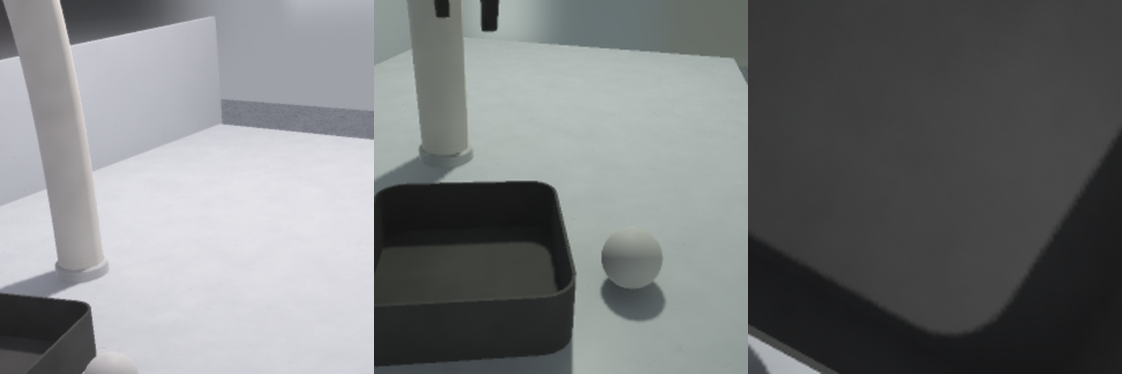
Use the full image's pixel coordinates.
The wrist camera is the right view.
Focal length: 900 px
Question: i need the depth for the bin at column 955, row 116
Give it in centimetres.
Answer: 39.5

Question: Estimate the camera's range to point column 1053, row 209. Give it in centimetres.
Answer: 40.7

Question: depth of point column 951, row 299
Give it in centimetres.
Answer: 41.8

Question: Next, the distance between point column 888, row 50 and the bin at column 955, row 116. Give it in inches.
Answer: 1.6

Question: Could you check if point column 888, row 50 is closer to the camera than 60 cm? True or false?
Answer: True

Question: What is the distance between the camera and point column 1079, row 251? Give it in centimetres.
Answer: 41.3

